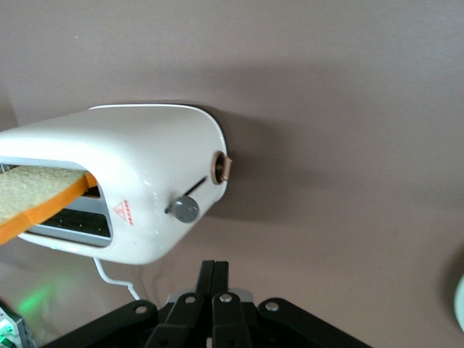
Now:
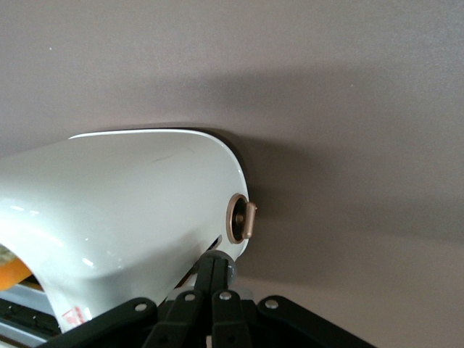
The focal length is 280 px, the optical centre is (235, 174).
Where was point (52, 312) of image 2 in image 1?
[104, 210]
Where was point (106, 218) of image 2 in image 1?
[142, 152]
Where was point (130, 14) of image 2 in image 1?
[144, 16]
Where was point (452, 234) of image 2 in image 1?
[358, 182]
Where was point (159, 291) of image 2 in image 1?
[171, 197]
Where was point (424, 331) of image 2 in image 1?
[342, 251]
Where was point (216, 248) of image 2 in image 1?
[204, 184]
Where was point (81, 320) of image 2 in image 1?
[127, 210]
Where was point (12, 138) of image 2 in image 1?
[34, 107]
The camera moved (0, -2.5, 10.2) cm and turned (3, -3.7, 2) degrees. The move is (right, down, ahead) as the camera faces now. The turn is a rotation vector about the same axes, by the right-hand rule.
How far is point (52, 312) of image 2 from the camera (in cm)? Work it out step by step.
Match in image 1: (104, 210)
Lens distortion: small
Without the rotation = (104, 210) rotated by (-3, 3.7, -2) degrees = (126, 228)
Shift in y = 228 - 312 = -84 px
Pixels from centre = 228 - 174 = 54 px
Depth = (focal length * move down - pixels from centre * move ahead) / shift = (280 * (-2.5) - 54 * 10.2) / (-84) = (-700 - 550.8) / (-84) = -1250.8 / (-84) = 14.9 cm
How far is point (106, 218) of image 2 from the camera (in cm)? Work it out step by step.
Match in image 1: (142, 152)
Lens distortion: small
Without the rotation = (142, 152) rotated by (-3, 3.7, -2) degrees = (161, 170)
Shift in x = 161 - 106 = 55 px
Pixels from centre = 161 - 235 = -74 px
Depth = (focal length * move right - pixels from centre * move ahead) / shift = (280 * 0 - (-74) * 10.2) / 55 = (0 - (-754.8)) / 55 = 754.8 / 55 = 13.7 cm
